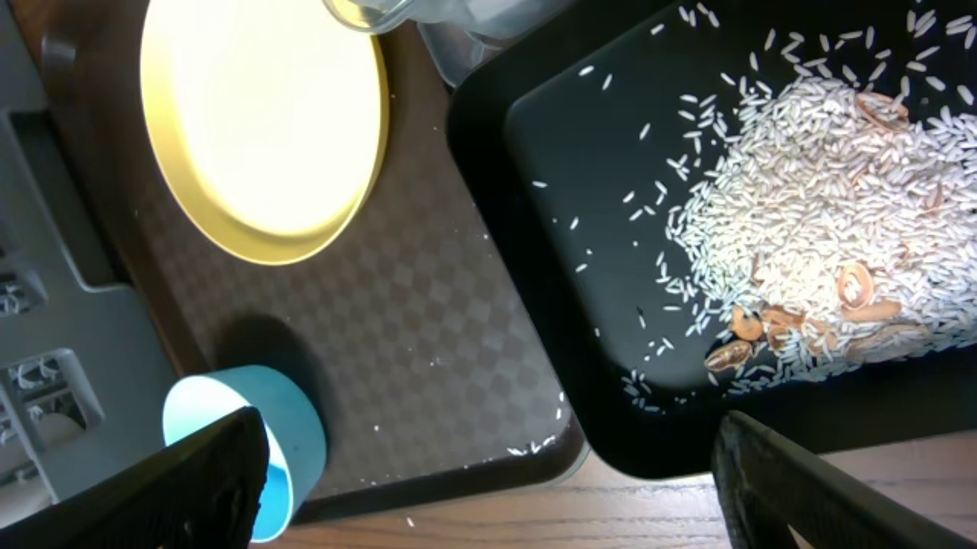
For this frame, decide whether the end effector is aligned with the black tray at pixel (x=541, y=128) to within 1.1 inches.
No
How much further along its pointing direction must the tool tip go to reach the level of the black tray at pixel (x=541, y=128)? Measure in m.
0.168 meters
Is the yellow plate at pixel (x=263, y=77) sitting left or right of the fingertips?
Left
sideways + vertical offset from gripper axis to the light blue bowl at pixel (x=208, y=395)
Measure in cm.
Left by 18.0 centimeters and down by 13.4 centimeters
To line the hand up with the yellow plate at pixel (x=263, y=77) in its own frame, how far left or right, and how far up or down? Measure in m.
Left by 0.133 meters and up by 0.056 meters
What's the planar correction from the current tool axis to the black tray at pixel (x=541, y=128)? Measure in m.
Right by 0.026 meters and up by 0.036 meters
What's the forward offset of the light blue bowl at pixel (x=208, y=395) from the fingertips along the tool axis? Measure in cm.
18.3 centimeters
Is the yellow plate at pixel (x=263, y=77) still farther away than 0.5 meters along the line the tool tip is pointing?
No
